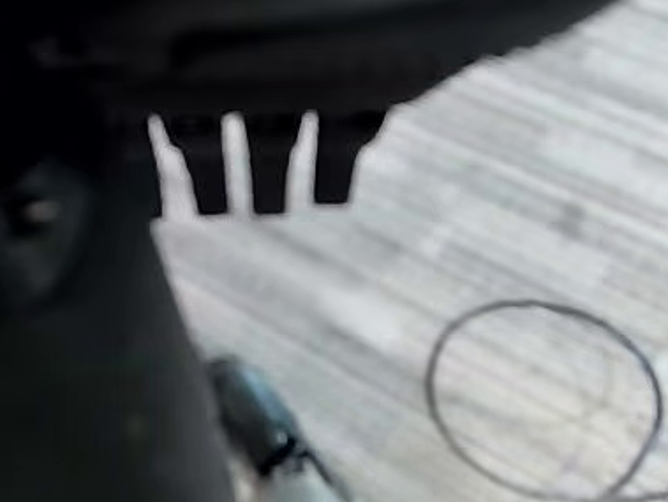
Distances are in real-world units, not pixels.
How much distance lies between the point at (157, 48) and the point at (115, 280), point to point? 3.1 centimetres
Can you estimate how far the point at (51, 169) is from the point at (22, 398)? 3.2 centimetres
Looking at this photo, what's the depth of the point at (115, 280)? 6.7 centimetres
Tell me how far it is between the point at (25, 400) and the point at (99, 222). 2.7 centimetres
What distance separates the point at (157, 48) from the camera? 5.3 centimetres
